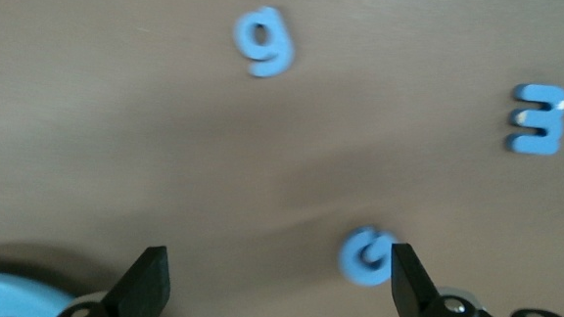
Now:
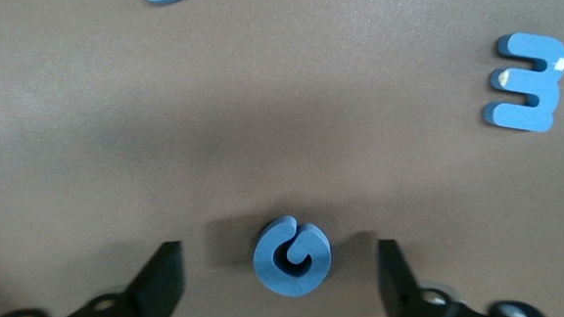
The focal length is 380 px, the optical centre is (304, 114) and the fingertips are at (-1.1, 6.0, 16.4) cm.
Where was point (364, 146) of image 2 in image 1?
[418, 172]
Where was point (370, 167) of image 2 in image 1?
[423, 187]
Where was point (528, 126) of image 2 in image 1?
[540, 151]
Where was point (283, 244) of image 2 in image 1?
[361, 248]
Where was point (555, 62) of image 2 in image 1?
[559, 103]
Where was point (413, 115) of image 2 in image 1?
[454, 147]
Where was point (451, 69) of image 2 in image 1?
[482, 111]
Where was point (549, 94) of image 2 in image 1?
[555, 127]
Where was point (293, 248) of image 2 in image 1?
[370, 250]
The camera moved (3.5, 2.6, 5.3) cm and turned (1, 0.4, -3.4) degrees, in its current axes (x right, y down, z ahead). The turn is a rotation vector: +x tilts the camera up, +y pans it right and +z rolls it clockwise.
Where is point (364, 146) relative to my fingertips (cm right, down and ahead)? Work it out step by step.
Match in image 1: (418, 172)
Lens distortion: small
Without the rotation = (418, 172) rotated by (-1, -0.4, 3.4) degrees = (412, 185)
Parallax in x = 412 - 364 = 48 px
Pixels from centre = 412 - 304 = 108 px
Depth = (focal length * move right - pixels from centre * move ahead) / parallax = (380 * 3.5 - 108 * 5.3) / 48 = (1330 - 572.4) / 48 = 757.6 / 48 = 15.8 cm
Right of the camera = (x - centre x) * depth / focal length = (364 - 304) * 15.8 / 380 = 2.5 cm
Down from the camera = (y - centre y) * depth / focal length = (146 - 114) * 15.8 / 380 = 1.3 cm
From the fingertips = (right, down, depth) - fingertips = (2.5, 1.3, 15.8) - (-1.1, 6.0, 16.4) = (3.6, -4.7, -0.6) cm
Between the fingers? no
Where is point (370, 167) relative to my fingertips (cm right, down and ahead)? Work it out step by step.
Match in image 1: (423, 187)
Lens distortion: small
Without the rotation = (423, 187) rotated by (-1, -0.4, 3.4) degrees = (416, 201)
Parallax in x = 416 - 370 = 46 px
Pixels from centre = 416 - 304 = 112 px
Depth = (focal length * move right - pixels from centre * move ahead) / parallax = (380 * 3.5 - 112 * 5.3) / 46 = (1330 - 593.6) / 46 = 736.4 / 46 = 16.0 cm
Right of the camera = (x - centre x) * depth / focal length = (370 - 304) * 16.0 / 380 = 2.8 cm
Down from the camera = (y - centre y) * depth / focal length = (167 - 114) * 16.0 / 380 = 2.2 cm
From the fingertips = (right, down, depth) - fingertips = (2.8, 2.2, 16.0) - (-1.1, 6.0, 16.4) = (3.9, -3.8, -0.4) cm
Between the fingers? no
